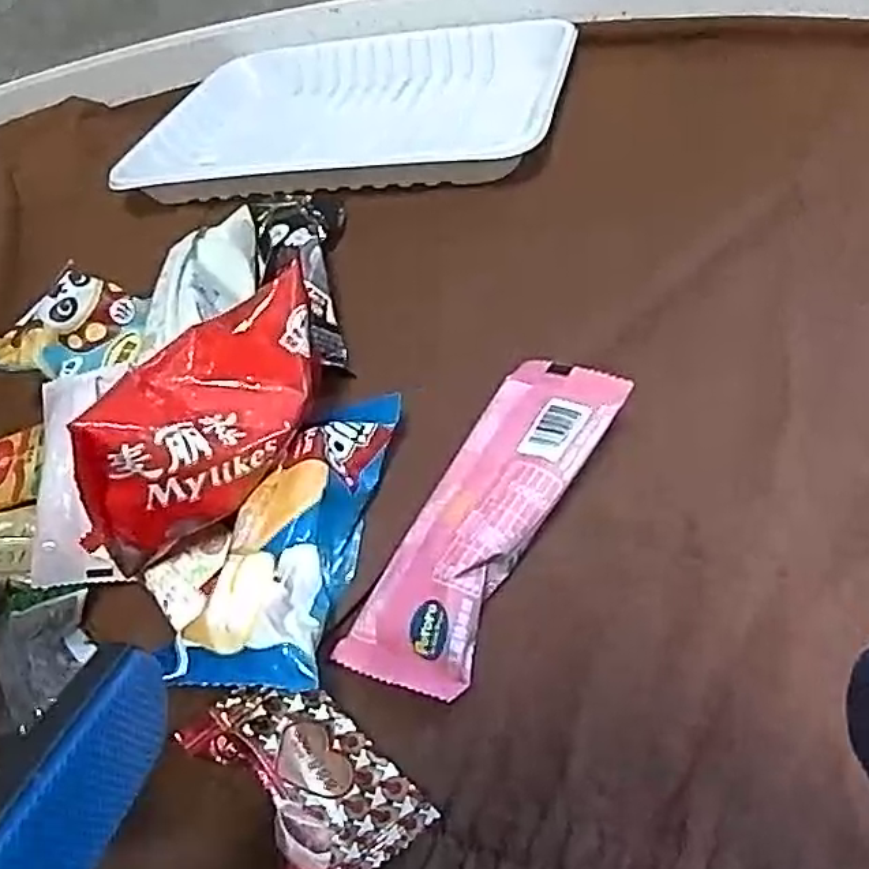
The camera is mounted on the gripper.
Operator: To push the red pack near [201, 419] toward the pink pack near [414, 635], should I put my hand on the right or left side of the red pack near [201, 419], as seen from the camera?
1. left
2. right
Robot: 1. left
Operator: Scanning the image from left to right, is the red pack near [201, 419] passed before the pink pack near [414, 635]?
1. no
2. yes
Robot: 2. yes
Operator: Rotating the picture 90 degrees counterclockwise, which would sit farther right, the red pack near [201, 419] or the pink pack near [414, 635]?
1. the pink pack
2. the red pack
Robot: 1. the pink pack
